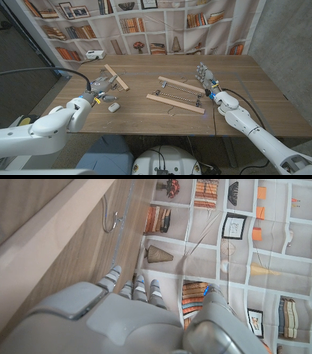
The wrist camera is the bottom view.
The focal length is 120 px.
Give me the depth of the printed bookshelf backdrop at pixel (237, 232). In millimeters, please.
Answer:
572
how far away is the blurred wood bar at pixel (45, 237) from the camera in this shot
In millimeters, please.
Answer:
91
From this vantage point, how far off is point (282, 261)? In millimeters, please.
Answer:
556
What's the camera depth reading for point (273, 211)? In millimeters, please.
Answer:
584
